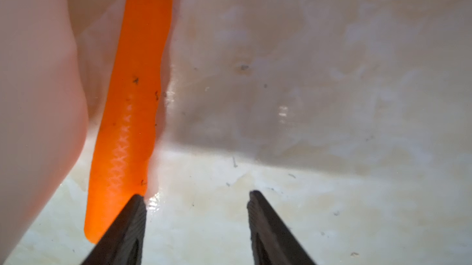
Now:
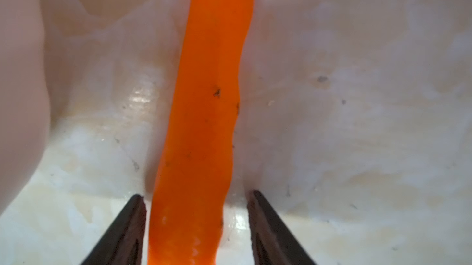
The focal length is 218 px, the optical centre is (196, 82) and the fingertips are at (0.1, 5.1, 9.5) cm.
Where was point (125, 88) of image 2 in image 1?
[93, 83]
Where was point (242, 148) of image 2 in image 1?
[190, 127]
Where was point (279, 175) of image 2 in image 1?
[225, 149]
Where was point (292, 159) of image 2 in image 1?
[232, 135]
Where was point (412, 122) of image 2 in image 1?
[326, 100]
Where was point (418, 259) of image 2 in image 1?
[359, 223]
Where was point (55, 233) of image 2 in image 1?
[61, 200]
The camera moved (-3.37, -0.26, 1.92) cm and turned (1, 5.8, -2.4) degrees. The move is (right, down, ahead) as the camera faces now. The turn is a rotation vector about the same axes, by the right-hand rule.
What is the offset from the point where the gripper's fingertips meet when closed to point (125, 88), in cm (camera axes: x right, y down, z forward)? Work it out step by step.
In image 1: (93, 83)
Lens distortion: small
With the camera's turn undone = (93, 83) rotated by (-1, -5.8, 2.4) degrees = (65, 82)
Disparity in x = 65 - 125 = -60 px
Pixels from centre = 65 - 196 = -131 px
Depth = (focal length * move right - pixels from centre * move ahead) / disparity = (218 * (-3.37) - (-131) * 1.92) / (-60) = (-734.66 - (-251.52)) / (-60) = -483.14 / (-60) = 8.1 cm
Right of the camera = (x - centre x) * depth / focal length = (125 - 196) * 8.1 / 218 = -2.6 cm
Down from the camera = (y - centre y) * depth / focal length = (88 - 82) * 8.1 / 218 = 0.2 cm
Offset = (right, down, depth) - fingertips = (-2.6, 0.2, 8.1) - (0.1, 5.1, 9.5) = (-2.7, -4.9, -1.4) cm
If I closed now, would that point be between the fingertips? no
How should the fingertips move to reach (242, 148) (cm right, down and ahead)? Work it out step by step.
In image 1: (190, 127)
Lens distortion: small
With the camera's turn undone = (190, 127) rotated by (-1, -5.8, 2.4) degrees = (166, 131)
Disparity in x = 166 - 242 = -76 px
Pixels from centre = 166 - 196 = -30 px
Depth = (focal length * move right - pixels from centre * move ahead) / disparity = (218 * (-3.37) - (-30) * 1.92) / (-76) = (-734.66 - (-57.6)) / (-76) = -677.06 / (-76) = 8.9 cm
Right of the camera: about 1.9 cm
Down from the camera: about 2.5 cm
Offset = (right, down, depth) - fingertips = (1.9, 2.5, 8.9) - (0.1, 5.1, 9.5) = (1.8, -2.6, -0.6) cm
If I closed now, would that point be between the fingertips? no
